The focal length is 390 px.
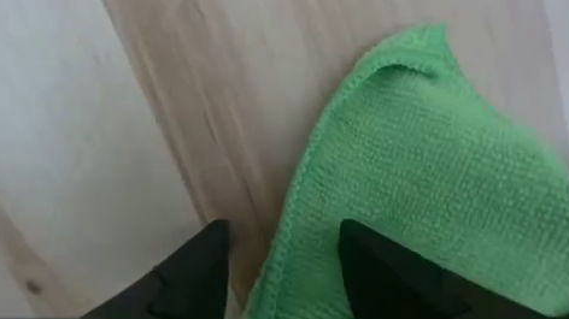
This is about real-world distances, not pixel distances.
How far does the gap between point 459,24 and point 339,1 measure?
0.044 meters

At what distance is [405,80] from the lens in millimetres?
111

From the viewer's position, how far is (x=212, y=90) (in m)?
0.101

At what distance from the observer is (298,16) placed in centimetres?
10.8

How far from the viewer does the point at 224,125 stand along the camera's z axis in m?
0.103

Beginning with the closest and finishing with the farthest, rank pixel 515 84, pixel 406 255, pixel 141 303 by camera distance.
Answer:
1. pixel 141 303
2. pixel 406 255
3. pixel 515 84

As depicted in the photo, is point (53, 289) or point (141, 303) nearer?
point (141, 303)

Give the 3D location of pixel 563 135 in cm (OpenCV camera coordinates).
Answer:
(10.5, -0.9, 15.7)

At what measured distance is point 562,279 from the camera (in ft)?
0.329

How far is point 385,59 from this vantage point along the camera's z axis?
0.349 ft

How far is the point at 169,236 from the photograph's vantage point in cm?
10.0

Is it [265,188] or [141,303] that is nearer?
[141,303]

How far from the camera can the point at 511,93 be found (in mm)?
143

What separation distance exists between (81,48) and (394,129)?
0.081 metres

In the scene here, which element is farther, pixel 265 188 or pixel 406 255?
pixel 265 188

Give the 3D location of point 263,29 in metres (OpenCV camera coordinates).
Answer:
(-0.006, -0.034, 0.104)

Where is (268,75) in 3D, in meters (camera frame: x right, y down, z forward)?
(-0.005, -0.023, 0.106)

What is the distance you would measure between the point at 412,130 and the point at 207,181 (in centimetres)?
5.6

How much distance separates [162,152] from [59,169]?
0.96 inches

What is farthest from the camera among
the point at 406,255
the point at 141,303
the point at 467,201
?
the point at 467,201

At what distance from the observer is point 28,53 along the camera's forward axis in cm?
8.3

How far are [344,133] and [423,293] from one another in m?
0.052

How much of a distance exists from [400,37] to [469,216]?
2.07 inches
